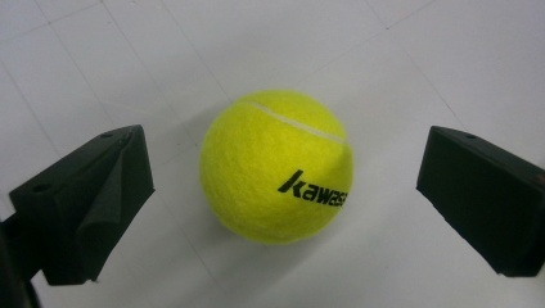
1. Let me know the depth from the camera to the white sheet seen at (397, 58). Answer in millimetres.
Its depth is about 189 mm.
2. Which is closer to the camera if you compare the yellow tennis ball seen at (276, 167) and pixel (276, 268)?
The yellow tennis ball seen at (276, 167).
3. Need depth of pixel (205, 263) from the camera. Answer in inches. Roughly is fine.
It's roughly 6 in from the lens.
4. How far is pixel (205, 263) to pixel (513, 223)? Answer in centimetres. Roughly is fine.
13 cm or so.
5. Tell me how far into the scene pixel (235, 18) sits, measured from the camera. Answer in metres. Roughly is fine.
It's about 0.17 m away.
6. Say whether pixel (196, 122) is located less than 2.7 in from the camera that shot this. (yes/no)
No.
